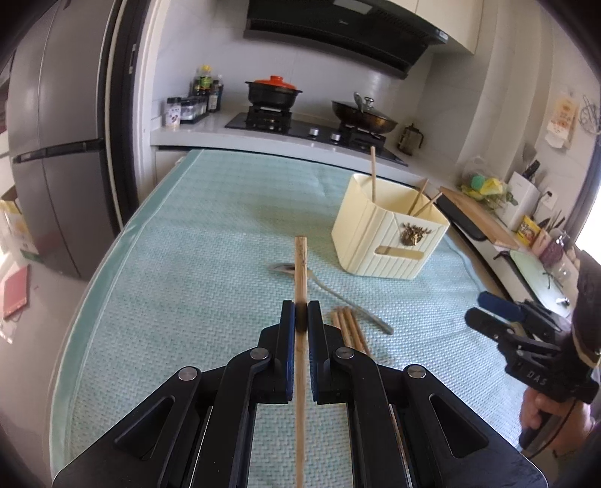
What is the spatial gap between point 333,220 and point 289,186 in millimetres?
153

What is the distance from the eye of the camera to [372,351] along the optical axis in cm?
25.8

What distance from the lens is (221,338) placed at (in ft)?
0.766

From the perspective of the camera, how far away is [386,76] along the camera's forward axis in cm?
96.8

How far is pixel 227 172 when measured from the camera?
54.5cm

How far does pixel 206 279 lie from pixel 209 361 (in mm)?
115

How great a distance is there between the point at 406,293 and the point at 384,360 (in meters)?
0.140

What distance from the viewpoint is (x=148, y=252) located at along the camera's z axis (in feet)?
0.967

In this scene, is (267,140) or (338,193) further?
(267,140)

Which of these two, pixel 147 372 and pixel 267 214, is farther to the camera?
pixel 267 214

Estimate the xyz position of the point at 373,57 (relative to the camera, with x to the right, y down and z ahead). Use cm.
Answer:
(38.2, -97.1, 83.1)

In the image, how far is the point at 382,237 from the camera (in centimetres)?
31.1

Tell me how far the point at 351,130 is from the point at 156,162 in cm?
78.3

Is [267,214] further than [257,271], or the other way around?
[267,214]

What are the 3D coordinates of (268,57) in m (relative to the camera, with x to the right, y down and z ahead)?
(-0.152, -0.967, 0.870)

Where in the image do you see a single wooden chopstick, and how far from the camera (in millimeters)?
[300,263], 148 millimeters

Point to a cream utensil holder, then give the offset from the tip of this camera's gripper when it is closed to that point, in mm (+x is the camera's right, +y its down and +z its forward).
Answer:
(375, 240), offset (108, -46, 184)

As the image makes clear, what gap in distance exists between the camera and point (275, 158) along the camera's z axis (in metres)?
0.676

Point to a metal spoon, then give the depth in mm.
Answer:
(337, 293), 324 mm

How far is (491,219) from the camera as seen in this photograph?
0.609 m
